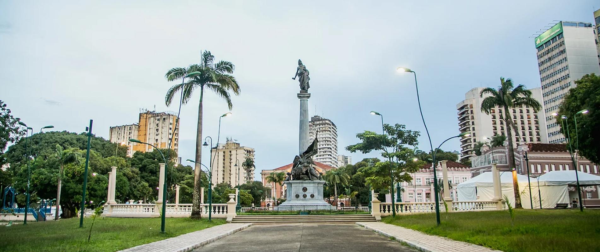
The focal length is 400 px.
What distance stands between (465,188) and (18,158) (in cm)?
5637

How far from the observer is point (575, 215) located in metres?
18.9

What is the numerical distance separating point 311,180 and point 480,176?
1788 centimetres

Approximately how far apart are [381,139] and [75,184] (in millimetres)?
35415

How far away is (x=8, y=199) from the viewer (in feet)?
174

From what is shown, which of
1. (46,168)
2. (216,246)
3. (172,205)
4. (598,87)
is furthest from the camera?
(46,168)

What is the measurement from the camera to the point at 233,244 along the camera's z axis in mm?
13273

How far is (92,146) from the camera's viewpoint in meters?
64.5

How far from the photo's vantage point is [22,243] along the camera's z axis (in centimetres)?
1194

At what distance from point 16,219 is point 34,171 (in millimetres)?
5904

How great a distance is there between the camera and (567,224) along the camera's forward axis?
13.2m

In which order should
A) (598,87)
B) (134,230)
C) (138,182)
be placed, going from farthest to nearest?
1. (138,182)
2. (598,87)
3. (134,230)

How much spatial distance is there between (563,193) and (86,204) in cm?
4547

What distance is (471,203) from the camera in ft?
99.5

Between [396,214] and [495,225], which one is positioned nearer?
[495,225]

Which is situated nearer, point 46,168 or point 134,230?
point 134,230

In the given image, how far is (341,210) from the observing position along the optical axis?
1214 inches

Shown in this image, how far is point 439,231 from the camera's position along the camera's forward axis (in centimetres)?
1547

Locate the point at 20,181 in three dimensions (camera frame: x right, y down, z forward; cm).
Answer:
(-2950, 590, 4175)

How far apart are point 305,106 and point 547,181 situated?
74.6 ft

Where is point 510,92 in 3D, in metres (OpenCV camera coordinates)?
(20.41, -3.22, 38.34)

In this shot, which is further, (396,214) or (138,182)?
(138,182)

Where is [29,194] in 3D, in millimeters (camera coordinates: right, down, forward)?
(-28749, 7263, 42156)
